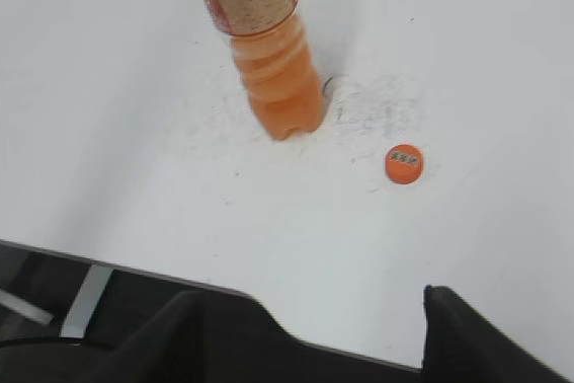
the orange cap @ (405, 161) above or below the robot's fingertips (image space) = above
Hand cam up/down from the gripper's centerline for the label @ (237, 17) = up
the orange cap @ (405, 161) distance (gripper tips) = 10.4 inches
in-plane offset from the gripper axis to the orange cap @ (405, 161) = 2.8 inches to the right; 1.4 inches down
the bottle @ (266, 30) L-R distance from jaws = 1.0 inches to the left
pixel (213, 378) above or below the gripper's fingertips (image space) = below
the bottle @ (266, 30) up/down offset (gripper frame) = 2.1 inches up
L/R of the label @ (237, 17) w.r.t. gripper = left
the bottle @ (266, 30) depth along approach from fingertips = 9.1 inches
